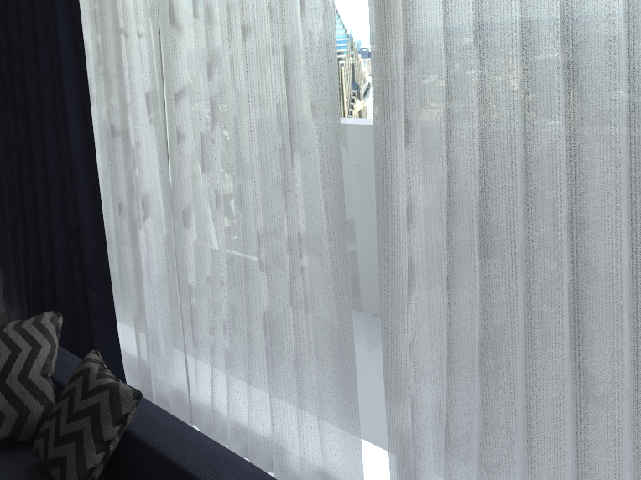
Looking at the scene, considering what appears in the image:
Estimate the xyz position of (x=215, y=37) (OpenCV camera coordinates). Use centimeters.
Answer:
(-41, -79, 280)

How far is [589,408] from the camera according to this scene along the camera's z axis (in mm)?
1914

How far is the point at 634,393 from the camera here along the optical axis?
1.83m

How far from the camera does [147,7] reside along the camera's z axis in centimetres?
319

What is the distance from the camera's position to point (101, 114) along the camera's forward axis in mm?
3687

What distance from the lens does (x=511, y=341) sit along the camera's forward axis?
209 cm

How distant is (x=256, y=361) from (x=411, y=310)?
1.02 meters

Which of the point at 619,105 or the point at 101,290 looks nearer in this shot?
the point at 619,105

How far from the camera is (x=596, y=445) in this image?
1.94 meters

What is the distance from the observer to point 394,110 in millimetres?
2194

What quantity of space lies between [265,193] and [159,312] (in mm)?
1079

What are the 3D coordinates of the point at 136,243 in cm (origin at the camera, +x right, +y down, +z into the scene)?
(-91, 2, 366)

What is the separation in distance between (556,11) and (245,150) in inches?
54.6

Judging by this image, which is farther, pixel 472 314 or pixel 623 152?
pixel 472 314

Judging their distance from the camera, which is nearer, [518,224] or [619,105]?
[619,105]

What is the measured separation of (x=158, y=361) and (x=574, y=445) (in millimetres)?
2255

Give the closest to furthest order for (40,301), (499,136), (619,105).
(619,105), (499,136), (40,301)

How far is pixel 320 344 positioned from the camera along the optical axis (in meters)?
2.72

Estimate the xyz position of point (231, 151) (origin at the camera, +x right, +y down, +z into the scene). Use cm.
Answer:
(-35, -35, 293)

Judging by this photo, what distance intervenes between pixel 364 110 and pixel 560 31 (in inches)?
32.0

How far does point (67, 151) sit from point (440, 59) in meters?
2.48

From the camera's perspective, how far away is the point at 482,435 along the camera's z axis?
7.12 feet

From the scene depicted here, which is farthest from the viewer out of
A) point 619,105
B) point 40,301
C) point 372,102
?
point 40,301
